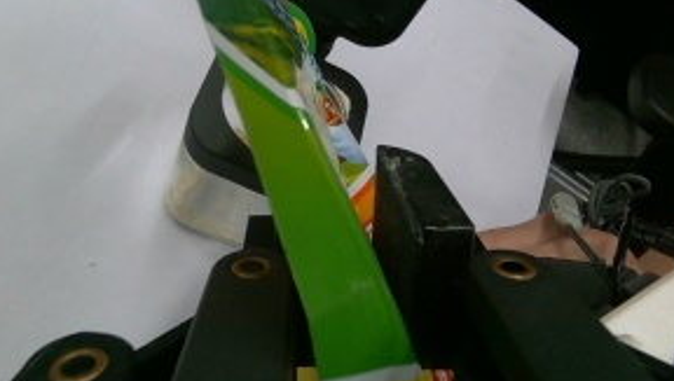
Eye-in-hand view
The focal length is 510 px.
Operator: What's the front-to-back distance from the point at (176, 305) to the point at (553, 89), relative to the camera in centimeters? Roughly is fine. Tell me briefly.
Robot: About 20 cm further away.
Operator: Estimate the distance between the camera and the point at (579, 316). Give it in centimeters. Roughly is fine. Tell me briefly.
Robot: The camera is 7 cm from the point at (579, 316).
Operator: Which is nearer to us in this shot, the point at (553, 344) or the point at (153, 29)? Tell me briefly.
Robot: the point at (553, 344)
Operator: Does the point at (403, 1) or the point at (141, 82) sit farther from the camera? Tell me briefly.
Robot: The point at (141, 82) sits farther back.
